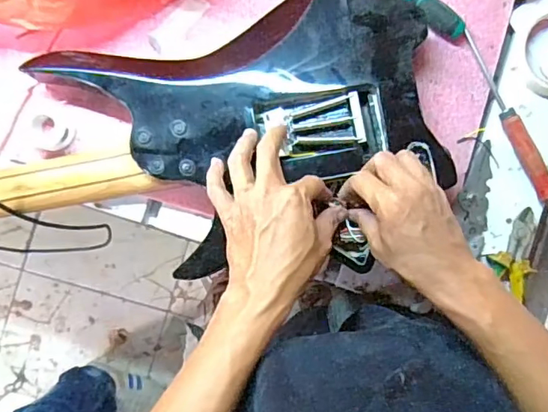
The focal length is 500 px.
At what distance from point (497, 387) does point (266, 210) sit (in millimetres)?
234

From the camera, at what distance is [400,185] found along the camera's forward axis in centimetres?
41.2

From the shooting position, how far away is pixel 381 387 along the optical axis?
34.1 cm

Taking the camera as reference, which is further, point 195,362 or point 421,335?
point 421,335

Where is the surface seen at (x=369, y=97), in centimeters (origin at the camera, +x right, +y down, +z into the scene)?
(9.8, -10.9, 50.2)

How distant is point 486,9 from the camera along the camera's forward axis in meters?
0.524

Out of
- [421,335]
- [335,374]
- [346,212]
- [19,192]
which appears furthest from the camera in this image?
[19,192]

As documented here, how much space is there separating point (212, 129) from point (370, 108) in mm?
159

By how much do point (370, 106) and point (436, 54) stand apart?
100 mm

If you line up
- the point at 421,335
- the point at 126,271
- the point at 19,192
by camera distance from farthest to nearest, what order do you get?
the point at 126,271 → the point at 19,192 → the point at 421,335

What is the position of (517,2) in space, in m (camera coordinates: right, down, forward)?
(0.267, -0.222, 0.530)

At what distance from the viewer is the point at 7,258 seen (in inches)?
54.42

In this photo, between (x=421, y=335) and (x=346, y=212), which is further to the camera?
(x=346, y=212)

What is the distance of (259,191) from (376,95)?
16.1cm

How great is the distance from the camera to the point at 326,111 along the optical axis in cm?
50.7

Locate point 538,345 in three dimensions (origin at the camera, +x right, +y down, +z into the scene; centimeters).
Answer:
(21.4, 11.3, 37.8)

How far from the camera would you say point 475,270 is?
0.402m

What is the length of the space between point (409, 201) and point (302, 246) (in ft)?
0.312

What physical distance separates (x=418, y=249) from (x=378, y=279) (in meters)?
0.138

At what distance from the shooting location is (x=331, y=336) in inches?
15.95

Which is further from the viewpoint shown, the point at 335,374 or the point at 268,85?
the point at 268,85

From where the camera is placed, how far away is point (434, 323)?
460 mm

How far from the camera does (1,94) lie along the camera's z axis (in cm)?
56.8
